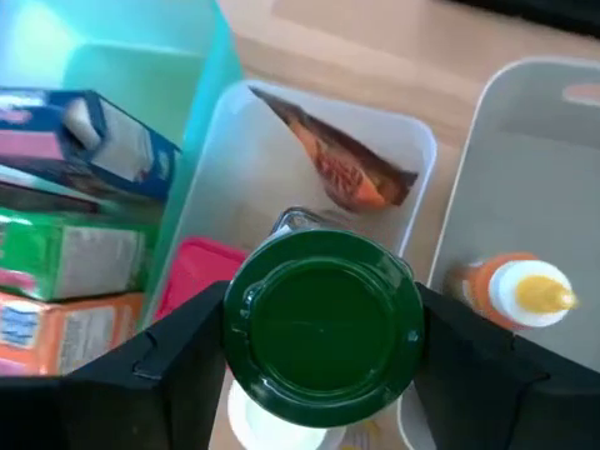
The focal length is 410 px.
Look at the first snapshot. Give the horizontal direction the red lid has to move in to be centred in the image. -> right
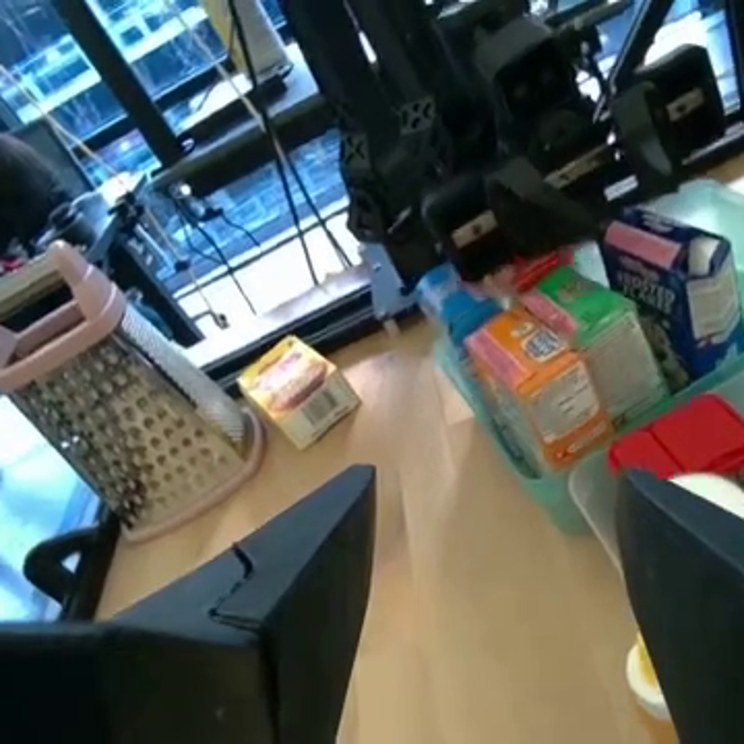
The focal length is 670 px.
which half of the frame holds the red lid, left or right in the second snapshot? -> right
